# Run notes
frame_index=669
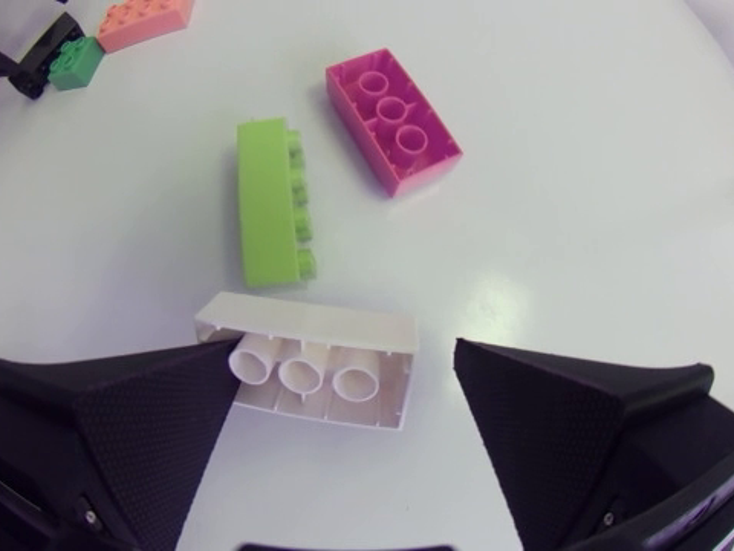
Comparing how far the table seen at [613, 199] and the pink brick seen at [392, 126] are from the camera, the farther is the table.
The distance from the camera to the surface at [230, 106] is 149 mm.
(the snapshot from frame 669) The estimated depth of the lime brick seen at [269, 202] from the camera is 114 mm.
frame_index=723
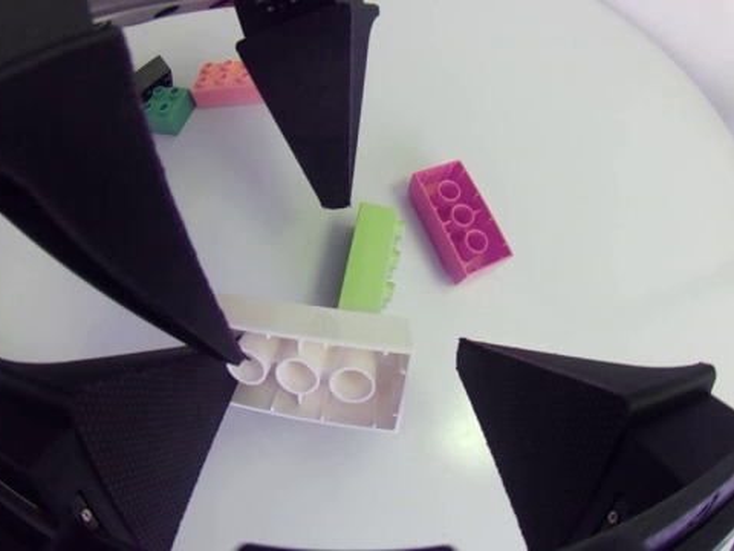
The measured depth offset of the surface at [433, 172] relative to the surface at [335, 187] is 59 mm.
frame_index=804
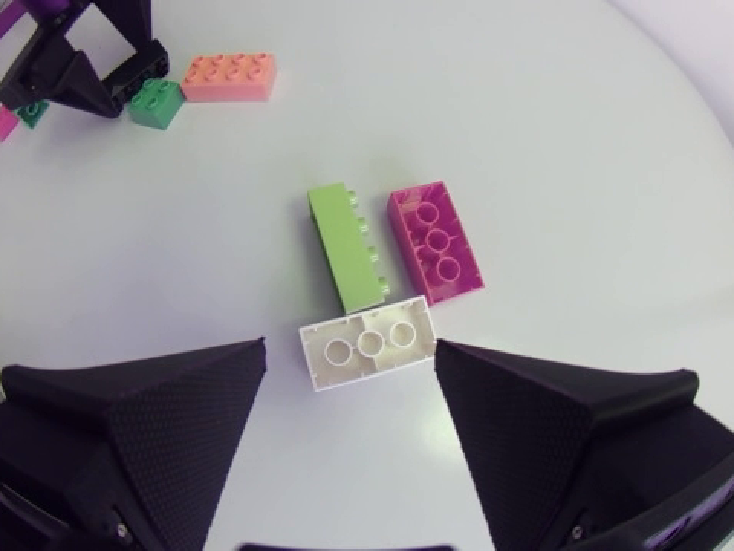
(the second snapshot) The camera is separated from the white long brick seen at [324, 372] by 94 mm.
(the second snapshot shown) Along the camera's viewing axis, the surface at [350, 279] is 154 mm out.
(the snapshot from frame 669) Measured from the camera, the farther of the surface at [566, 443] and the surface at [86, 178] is the surface at [86, 178].
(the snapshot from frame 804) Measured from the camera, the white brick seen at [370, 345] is 165 mm away.
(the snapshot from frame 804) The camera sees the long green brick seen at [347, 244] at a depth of 163 mm.
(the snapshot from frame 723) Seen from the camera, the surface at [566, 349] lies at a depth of 182 mm.
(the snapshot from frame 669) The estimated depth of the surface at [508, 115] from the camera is 158 mm.
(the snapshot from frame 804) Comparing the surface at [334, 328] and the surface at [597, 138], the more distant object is the surface at [597, 138].
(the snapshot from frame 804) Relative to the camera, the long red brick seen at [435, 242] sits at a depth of 184 mm.
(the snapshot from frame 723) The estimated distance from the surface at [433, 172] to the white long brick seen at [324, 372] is 134 mm.
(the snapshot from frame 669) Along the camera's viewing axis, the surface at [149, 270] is 138 mm out.
